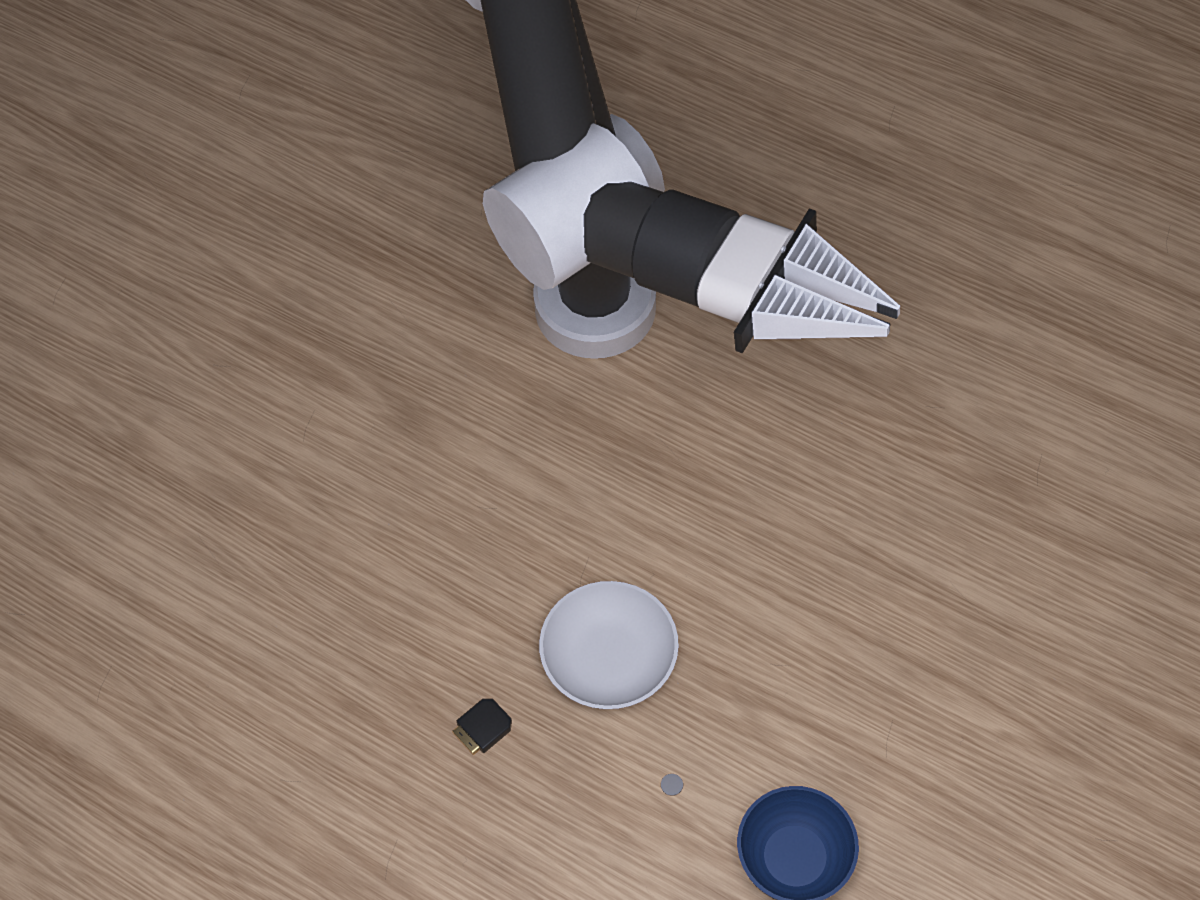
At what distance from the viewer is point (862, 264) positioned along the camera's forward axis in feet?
5.556

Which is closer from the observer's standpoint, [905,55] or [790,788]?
[790,788]

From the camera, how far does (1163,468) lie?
5.177ft

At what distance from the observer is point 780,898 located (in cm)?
136.4

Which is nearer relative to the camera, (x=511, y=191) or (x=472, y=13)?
(x=511, y=191)

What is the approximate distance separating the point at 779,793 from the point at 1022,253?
1.935 ft

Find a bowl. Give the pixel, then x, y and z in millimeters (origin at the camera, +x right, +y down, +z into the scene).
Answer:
(608,645), at (7, 161, 1502)

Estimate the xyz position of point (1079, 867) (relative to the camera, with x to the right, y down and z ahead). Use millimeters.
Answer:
(369, 321, 1404)

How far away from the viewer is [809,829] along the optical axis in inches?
55.91

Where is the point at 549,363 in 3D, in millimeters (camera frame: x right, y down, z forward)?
(-46, -78, 1647)

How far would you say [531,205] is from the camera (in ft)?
4.152

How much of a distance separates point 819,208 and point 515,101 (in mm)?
497

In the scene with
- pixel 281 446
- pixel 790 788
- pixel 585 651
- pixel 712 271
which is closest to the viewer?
pixel 712 271

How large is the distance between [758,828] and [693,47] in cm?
81.4

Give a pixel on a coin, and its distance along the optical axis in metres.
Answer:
(671, 784), 1.443 metres

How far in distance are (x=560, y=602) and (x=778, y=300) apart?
1.239ft

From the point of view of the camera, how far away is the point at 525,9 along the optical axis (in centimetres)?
131.3

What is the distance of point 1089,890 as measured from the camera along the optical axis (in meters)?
1.395

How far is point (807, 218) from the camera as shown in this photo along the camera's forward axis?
1270mm
